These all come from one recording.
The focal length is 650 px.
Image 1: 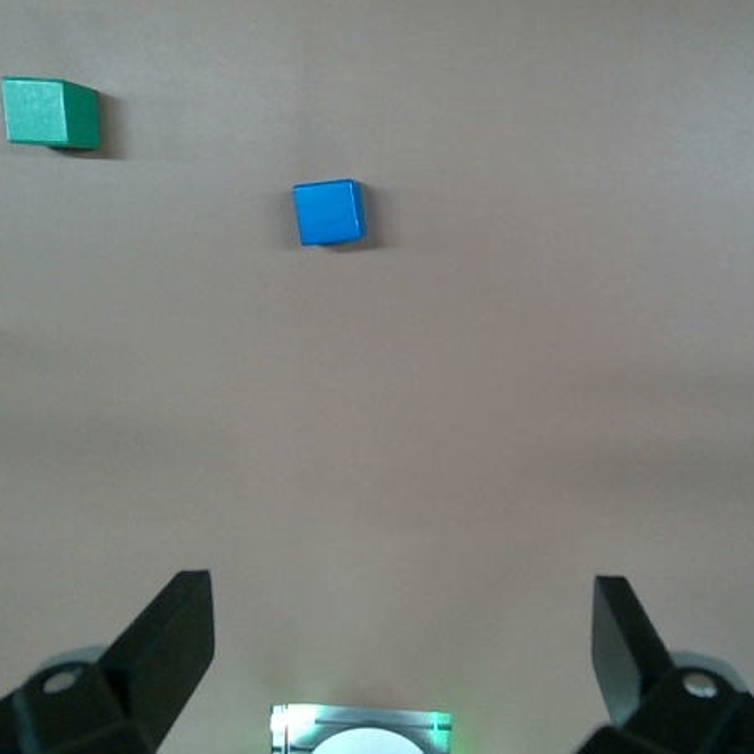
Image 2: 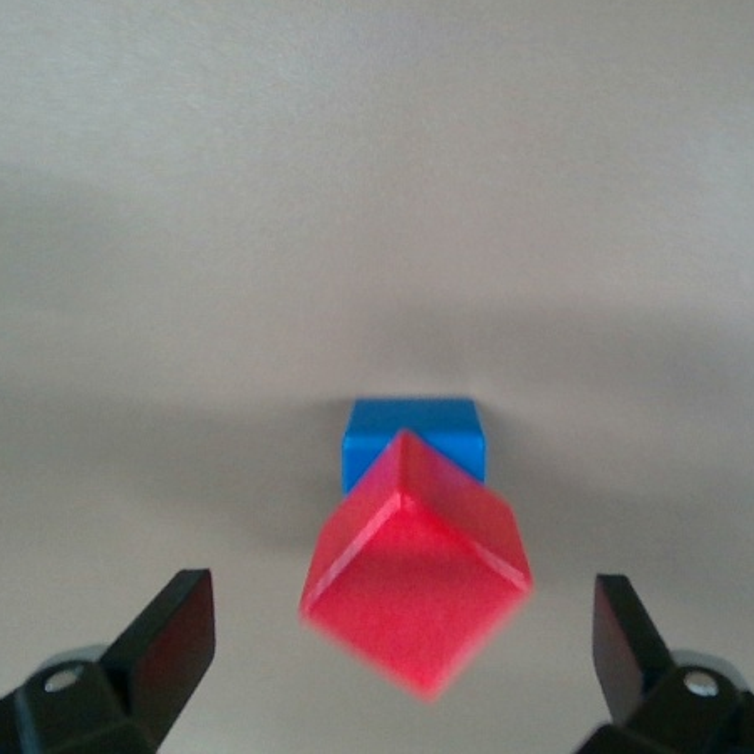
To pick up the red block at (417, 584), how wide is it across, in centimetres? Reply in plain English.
I'd say 6.3 centimetres.
